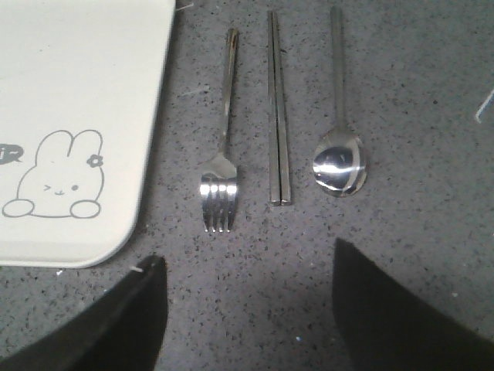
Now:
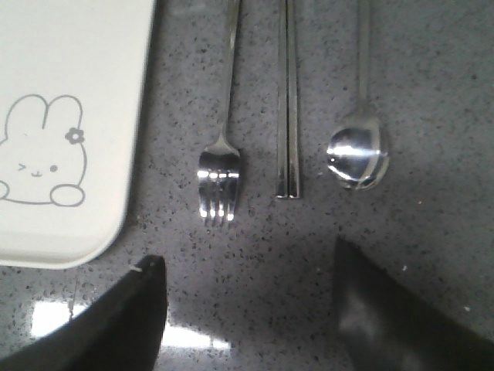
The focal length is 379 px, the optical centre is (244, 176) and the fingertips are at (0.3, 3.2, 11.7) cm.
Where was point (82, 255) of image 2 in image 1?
[95, 257]
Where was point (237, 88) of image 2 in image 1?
[235, 119]
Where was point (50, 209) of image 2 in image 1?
[69, 221]
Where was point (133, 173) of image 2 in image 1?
[144, 188]
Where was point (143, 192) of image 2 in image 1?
[152, 205]
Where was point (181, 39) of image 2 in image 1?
[187, 85]
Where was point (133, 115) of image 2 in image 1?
[146, 140]
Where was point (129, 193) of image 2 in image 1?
[139, 204]
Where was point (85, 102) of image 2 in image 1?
[105, 134]
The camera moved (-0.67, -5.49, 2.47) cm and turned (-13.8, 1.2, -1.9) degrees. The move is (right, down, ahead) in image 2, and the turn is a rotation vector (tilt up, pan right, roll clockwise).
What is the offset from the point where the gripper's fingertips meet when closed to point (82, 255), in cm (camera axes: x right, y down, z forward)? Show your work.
Same point in image 1: (95, 257)
Lens distortion: small
With the camera's turn undone = (95, 257) rotated by (13.8, -1.2, 1.9) degrees = (88, 160)
Parallax in y = 160 − 255 = -95 px
Pixels from centre = 160 − 176 = -16 px
Depth = (focal length × move down − pixels from centre × move ahead) / parallax = (379 × (-5.49) − (-16) × 2.47) / (-95) = (-2080.71 − (-39.52)) / (-95) = -2041.19 / (-95) = 21.5 cm
Right of the camera = (x − centre x) × depth / focal length = (82 − 244) × 21.5 / 379 = -9.2 cm
Down from the camera = (y − centre y) × depth / focal length = (255 − 176) × 21.5 / 379 = 4.5 cm
From the fingertips = (right, down, depth) − fingertips = (-9.2, 4.5, 21.5) − (0.3, 3.2, 11.7) = (-9.5, 1.3, 9.8) cm
Would the fingertips close on that exact spot? no
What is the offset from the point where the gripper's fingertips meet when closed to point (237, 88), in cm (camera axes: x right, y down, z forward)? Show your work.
Same point in image 1: (235, 119)
Lens distortion: small
With the camera's turn undone = (235, 119) rotated by (13.8, -1.2, 1.9) degrees = (230, 20)
Parallax in y = 20 − 88 = -68 px
Pixels from centre = 20 − 176 = -156 px
Depth = (focal length × move down − pixels from centre × move ahead) / parallax = (379 × (-5.49) − (-156) × 2.47) / (-68) = (-2080.71 − (-385.32)) / (-68) = -1695.39 / (-68) = 24.9 cm
Right of the camera = (x − centre x) × depth / focal length = (237 − 244) × 24.9 / 379 = -0.5 cm
Down from the camera = (y − centre y) × depth / focal length = (88 − 176) × 24.9 / 379 = -5.8 cm
From the fingertips = (right, down, depth) − fingertips = (-0.5, -5.8, 24.9) − (0.3, 3.2, 11.7) = (-0.8, -9.0, 13.2) cm
Would the fingertips close on that exact spot? no
